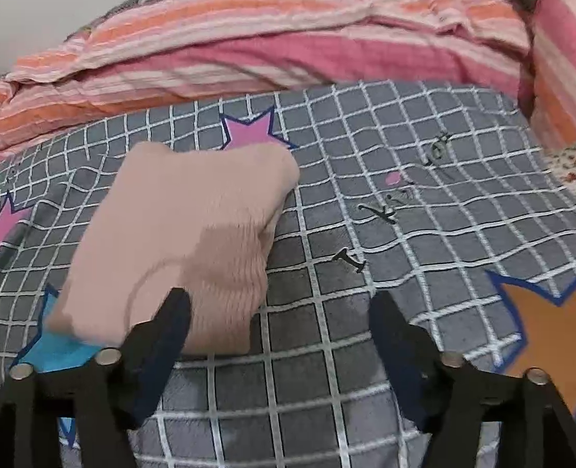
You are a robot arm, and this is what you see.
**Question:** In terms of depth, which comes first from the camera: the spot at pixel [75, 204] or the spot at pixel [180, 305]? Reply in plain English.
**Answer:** Of the spot at pixel [75, 204] and the spot at pixel [180, 305], nearest the camera position is the spot at pixel [180, 305].

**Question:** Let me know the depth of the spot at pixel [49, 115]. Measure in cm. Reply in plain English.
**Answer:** The photo places the spot at pixel [49, 115] at a depth of 50.2 centimeters.

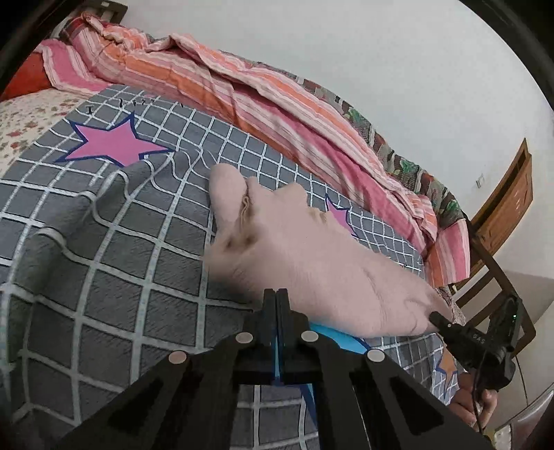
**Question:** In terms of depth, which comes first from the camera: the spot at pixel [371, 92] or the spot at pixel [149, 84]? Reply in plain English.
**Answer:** Of the spot at pixel [371, 92] and the spot at pixel [149, 84], nearest the camera position is the spot at pixel [149, 84].

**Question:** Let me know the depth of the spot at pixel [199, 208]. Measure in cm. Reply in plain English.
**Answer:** The photo places the spot at pixel [199, 208] at a depth of 21.7 centimeters.

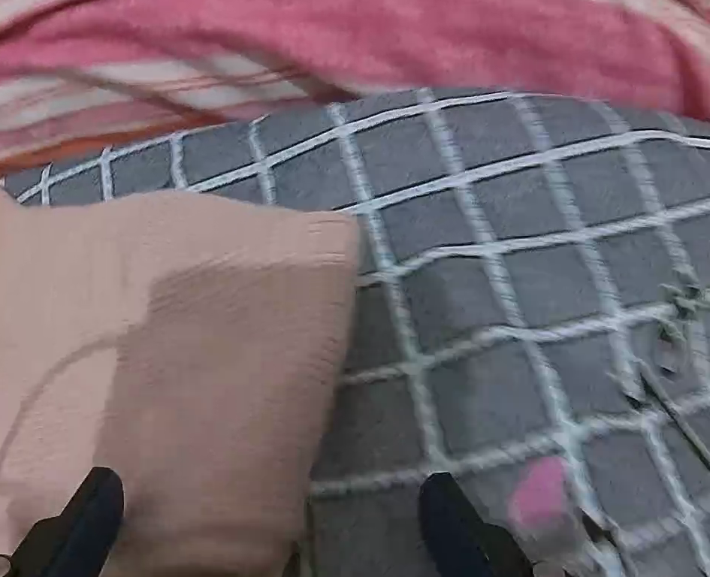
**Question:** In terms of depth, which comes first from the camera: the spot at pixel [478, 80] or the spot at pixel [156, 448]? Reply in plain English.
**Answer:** Of the spot at pixel [478, 80] and the spot at pixel [156, 448], nearest the camera position is the spot at pixel [156, 448].

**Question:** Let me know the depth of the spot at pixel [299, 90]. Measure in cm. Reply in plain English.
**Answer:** The photo places the spot at pixel [299, 90] at a depth of 22.9 centimeters.

